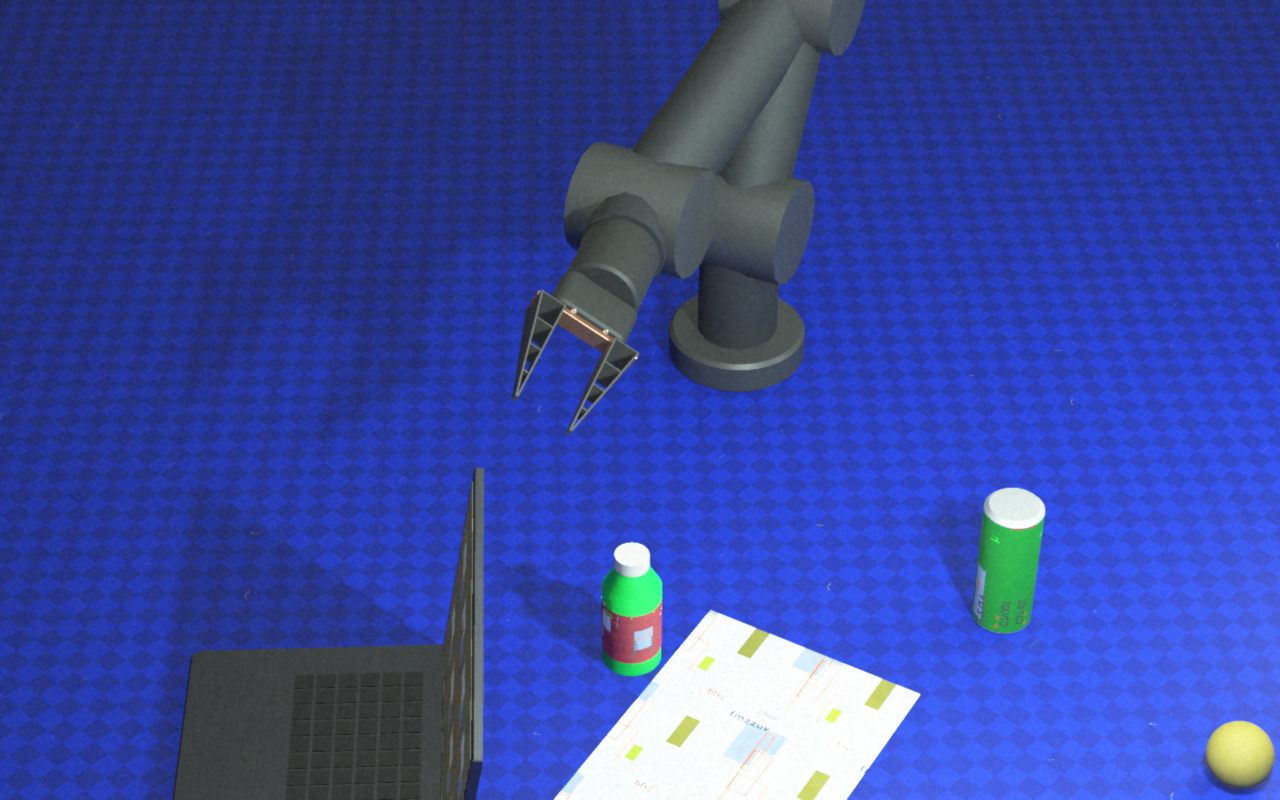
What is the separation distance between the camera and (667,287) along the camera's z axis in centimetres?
273.7

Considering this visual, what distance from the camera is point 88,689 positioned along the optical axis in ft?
7.43

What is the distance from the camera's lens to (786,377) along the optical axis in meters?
2.61

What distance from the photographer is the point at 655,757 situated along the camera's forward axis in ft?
7.23

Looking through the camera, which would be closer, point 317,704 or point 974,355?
point 317,704

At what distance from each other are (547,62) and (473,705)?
51.32 inches

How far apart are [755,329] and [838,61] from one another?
2.050 feet

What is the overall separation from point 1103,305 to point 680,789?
32.40 inches

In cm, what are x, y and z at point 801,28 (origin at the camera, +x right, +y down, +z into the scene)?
(15.4, -35.4, 246.6)

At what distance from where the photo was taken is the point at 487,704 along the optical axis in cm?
225.3

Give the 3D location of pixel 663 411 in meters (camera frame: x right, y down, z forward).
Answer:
(0.023, 0.011, 2.573)

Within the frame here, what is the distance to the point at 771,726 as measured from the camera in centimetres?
223.4

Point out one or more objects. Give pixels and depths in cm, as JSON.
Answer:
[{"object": "bottle", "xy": [631, 613], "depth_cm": 223.5}, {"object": "can", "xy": [1008, 560], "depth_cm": 226.6}]

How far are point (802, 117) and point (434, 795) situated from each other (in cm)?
77.3

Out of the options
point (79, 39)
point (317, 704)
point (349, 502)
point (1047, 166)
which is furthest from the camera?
point (79, 39)

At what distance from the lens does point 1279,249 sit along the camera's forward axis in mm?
2797

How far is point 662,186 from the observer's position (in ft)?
7.83

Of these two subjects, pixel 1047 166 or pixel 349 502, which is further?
pixel 1047 166
